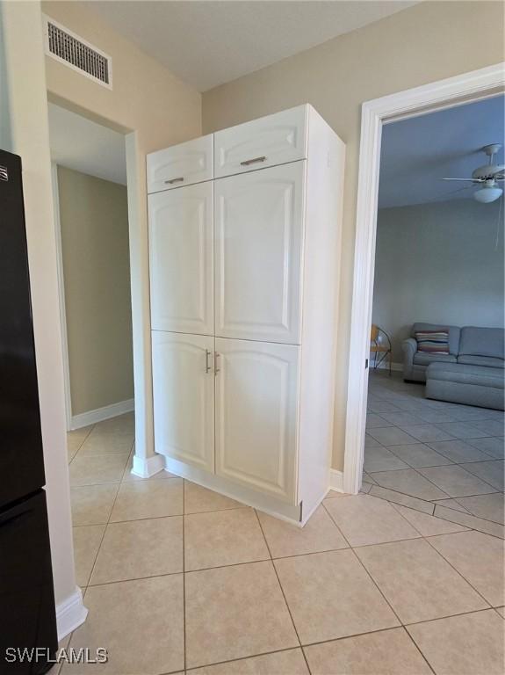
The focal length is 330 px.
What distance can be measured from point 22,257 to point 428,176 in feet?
14.9

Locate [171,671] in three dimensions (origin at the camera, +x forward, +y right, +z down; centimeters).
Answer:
(113, -28, 114)

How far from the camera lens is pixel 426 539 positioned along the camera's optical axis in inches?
69.9

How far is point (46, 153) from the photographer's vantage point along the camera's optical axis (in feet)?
3.55

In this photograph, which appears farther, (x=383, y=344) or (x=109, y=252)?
(x=383, y=344)

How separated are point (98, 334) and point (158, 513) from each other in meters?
2.10

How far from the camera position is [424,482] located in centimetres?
232

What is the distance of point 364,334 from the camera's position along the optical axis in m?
2.00

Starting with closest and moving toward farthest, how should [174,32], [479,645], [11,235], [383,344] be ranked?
[11,235] < [479,645] < [174,32] < [383,344]

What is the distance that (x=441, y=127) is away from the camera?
111 inches

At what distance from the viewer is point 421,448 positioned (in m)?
2.84

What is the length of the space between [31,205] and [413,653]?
2.03 metres

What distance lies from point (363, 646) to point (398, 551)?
0.58 meters

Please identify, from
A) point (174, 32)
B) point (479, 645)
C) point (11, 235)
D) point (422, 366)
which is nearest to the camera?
point (11, 235)

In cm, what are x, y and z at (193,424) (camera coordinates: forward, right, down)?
(215, -38, 57)

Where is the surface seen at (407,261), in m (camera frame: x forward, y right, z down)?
(5.50, 2.59, -1.26)

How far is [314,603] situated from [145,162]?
2553mm

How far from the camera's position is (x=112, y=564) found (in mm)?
1582

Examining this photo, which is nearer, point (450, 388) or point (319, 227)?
point (319, 227)

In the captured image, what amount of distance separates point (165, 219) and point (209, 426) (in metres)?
1.34

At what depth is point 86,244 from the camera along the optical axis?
3.23 m

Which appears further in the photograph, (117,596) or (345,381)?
(345,381)

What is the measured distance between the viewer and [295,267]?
1.63 m
